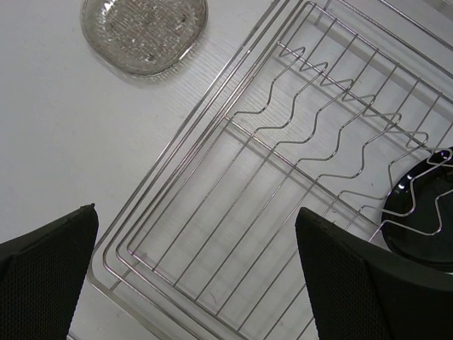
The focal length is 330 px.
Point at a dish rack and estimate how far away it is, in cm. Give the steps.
Position in the image: (327, 104)
Endpoints: (194, 109), (383, 244)
Span in the image = sqrt((383 - 194)^2 + (244 - 109)^2) = 232 px
Real span: about 28.3 cm
Depth = focal length * real span / span in the image = 330 * 28.3 / 232 = 40.3 cm
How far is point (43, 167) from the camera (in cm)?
42.0
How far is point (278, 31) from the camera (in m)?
0.412
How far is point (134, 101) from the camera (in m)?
0.418
